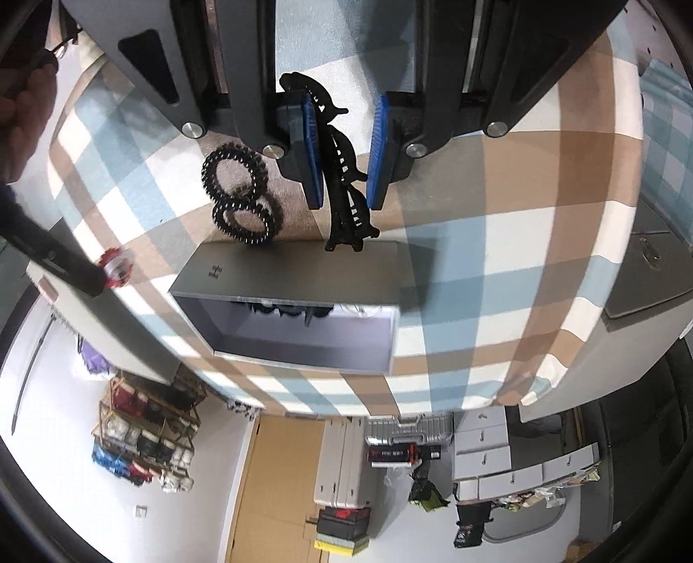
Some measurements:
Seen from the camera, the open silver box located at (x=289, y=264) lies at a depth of 19 cm.
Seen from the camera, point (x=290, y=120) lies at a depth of 7 cm.
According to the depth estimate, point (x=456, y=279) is 22 cm from the camera.
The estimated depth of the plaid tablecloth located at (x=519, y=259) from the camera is 20 cm.
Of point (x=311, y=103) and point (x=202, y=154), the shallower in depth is point (x=311, y=103).
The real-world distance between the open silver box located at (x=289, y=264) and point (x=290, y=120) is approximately 13 cm.
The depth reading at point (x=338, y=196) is 12 cm.
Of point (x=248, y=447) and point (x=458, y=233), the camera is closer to point (x=458, y=233).
